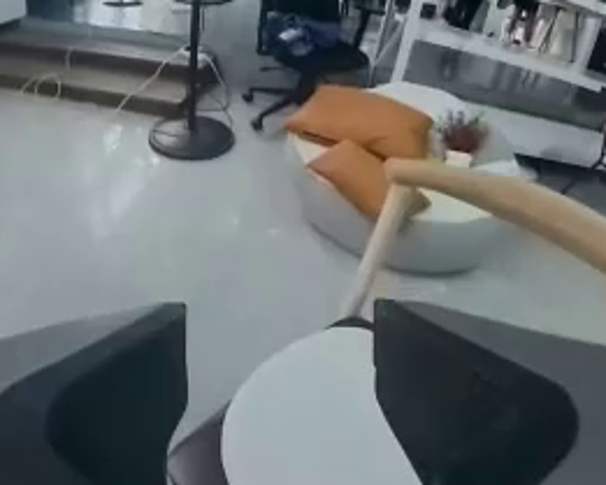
closest to cam between the point at column 282, row 372 and the point at column 600, row 182?
Answer:
The point at column 282, row 372
If I'm looking through this camera, how far away is the point at column 282, row 391 in mm?
Answer:
448 millimetres
In three-dimensional space, how far apart are the point at column 374, row 258 and the point at column 159, row 131 in mm?
Answer:
1496 millimetres
Seen from the camera, which is farther off, the point at column 10, row 242 or the point at column 159, row 131?
Answer:
The point at column 159, row 131
Quick sanity check: the point at column 326, row 291 more than 1600 millimetres out from the camera?
Answer:
No
